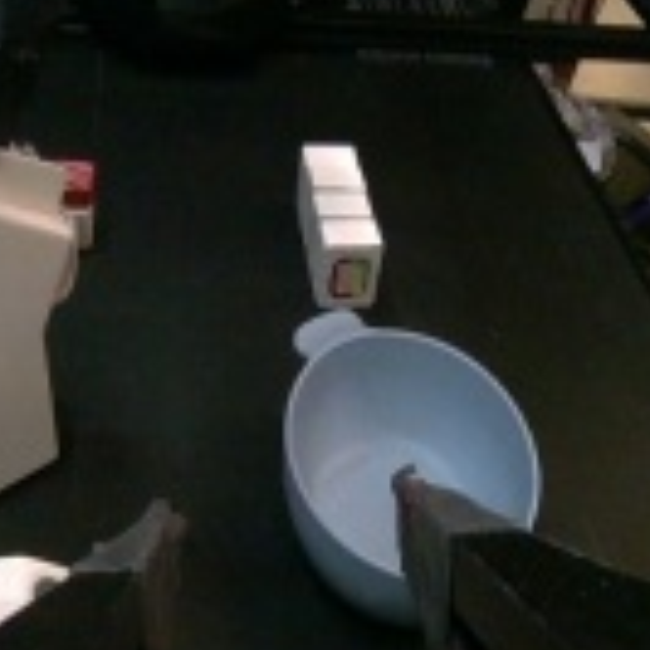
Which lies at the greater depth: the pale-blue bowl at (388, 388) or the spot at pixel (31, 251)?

The pale-blue bowl at (388, 388)

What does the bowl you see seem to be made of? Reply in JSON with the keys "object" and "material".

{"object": "bowl", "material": "plastic or silicone"}

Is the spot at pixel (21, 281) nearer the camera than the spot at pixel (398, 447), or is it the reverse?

The spot at pixel (21, 281)

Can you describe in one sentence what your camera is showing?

A dark tabletop holds a light blue bowl with a small tab handle, a row of white blocks behind it, and a partly visible white object on the left, with my gripper's two fingers in the foreground.

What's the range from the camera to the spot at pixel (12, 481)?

~14.9 in

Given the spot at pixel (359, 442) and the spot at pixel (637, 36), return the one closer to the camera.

The spot at pixel (359, 442)

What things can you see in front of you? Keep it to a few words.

Blue bowl, white blocks, white object, red-and-white item, gripper fingers

